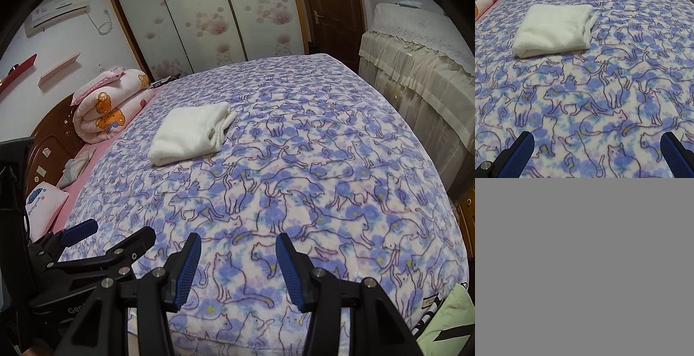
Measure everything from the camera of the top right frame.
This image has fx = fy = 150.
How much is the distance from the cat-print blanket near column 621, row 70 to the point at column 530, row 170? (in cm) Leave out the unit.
36.0
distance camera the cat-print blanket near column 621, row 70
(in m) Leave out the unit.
0.442
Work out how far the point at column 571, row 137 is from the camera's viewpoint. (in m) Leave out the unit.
0.335
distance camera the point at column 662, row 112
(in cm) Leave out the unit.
35.3
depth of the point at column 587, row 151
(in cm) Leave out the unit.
31.4
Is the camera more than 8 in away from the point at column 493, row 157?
yep
